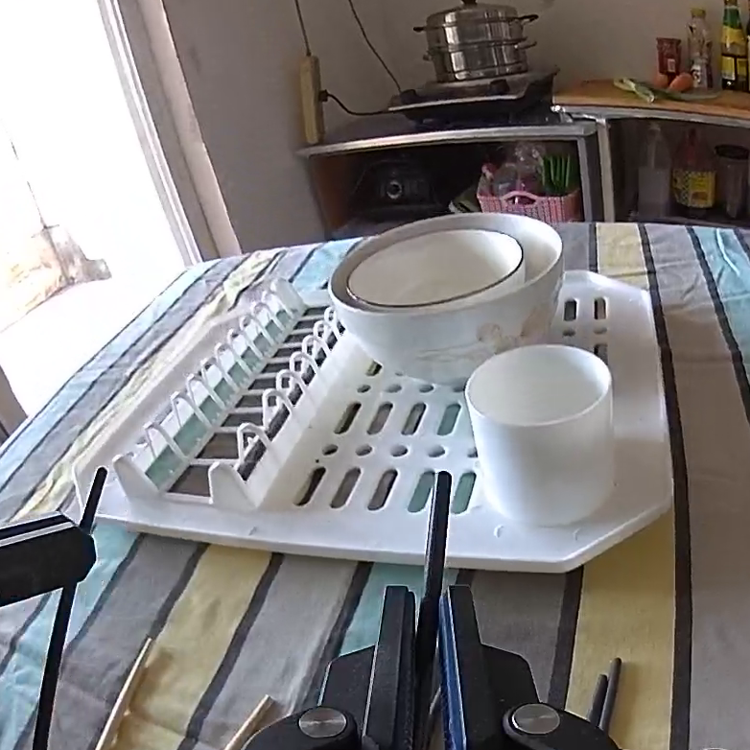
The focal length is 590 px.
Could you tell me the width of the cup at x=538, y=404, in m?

Around 0.062 metres.

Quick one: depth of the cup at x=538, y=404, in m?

Around 0.281 metres.

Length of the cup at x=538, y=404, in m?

Around 0.089 metres.

